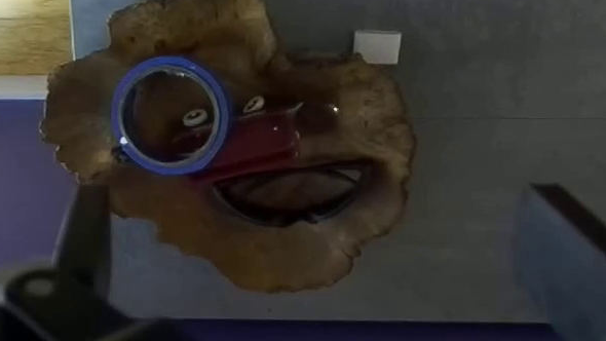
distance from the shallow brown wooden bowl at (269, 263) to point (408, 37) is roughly 23 cm
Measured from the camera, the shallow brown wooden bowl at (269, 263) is 68 cm away.
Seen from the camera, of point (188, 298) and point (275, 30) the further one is point (188, 298).
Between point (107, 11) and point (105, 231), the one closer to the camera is point (105, 231).
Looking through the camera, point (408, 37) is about 65 cm away.
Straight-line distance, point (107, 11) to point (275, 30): 14 cm.
